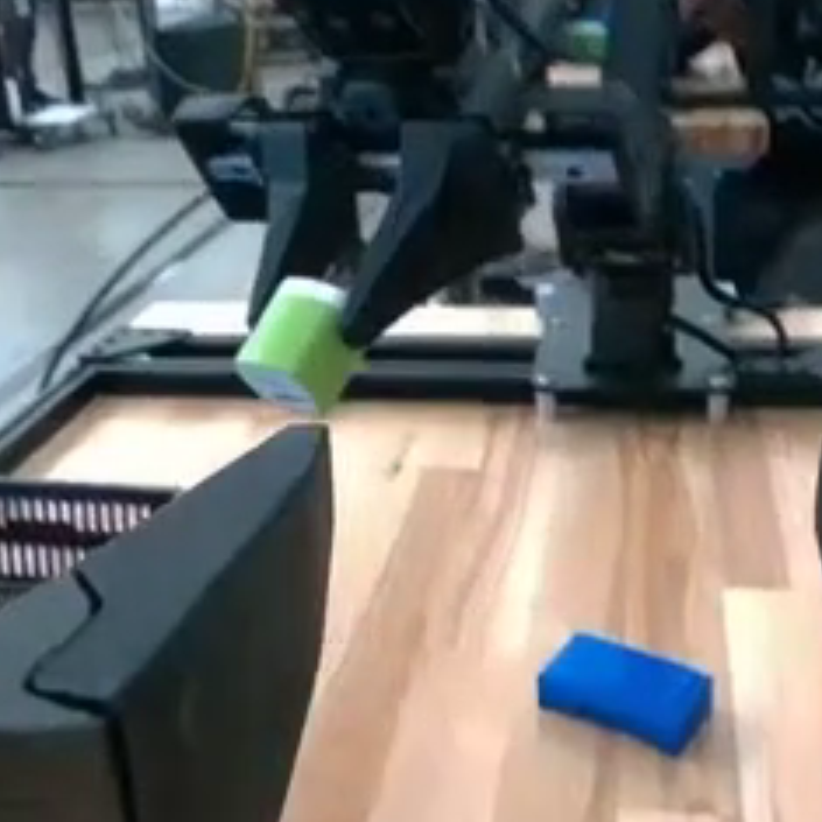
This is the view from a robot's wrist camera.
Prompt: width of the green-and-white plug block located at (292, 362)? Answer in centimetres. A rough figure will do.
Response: Approx. 3 cm

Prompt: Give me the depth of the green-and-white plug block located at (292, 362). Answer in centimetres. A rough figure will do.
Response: Approx. 36 cm

